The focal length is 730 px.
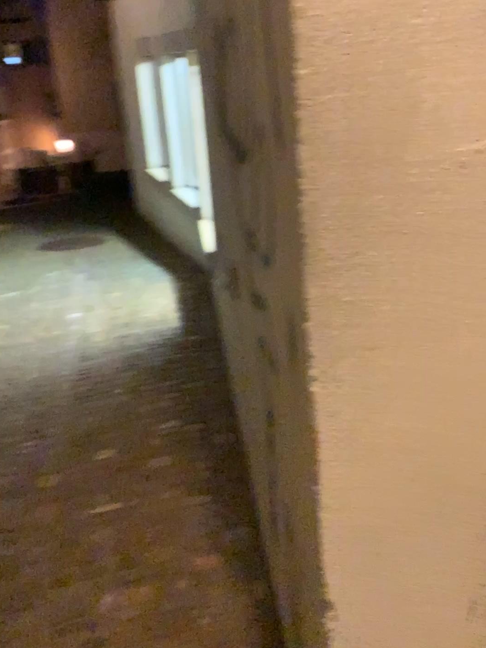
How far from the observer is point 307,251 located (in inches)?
34.1

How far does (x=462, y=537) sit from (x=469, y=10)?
653 millimetres

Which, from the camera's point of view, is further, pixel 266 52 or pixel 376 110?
pixel 266 52

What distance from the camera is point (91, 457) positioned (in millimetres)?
2801

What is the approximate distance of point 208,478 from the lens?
2523mm

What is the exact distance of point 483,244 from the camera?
2.72ft

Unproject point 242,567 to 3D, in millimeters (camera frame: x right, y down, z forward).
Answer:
(0, 647, 2001)

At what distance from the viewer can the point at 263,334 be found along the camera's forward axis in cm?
116

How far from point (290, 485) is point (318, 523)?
0.07 meters

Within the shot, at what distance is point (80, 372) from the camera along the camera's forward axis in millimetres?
3756

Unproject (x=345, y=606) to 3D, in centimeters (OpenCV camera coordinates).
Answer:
(14, 39, 105)

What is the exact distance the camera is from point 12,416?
3.29 m

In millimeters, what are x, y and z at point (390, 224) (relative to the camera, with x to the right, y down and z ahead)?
(171, -116, 842)

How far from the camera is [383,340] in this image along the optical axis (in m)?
0.90

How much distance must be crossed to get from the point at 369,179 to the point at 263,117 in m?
0.19

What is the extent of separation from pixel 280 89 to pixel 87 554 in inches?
67.7

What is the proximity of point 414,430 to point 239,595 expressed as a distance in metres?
1.14

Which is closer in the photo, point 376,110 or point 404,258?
point 376,110

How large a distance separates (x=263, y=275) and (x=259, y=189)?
0.13 meters

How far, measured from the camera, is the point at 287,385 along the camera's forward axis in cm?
94
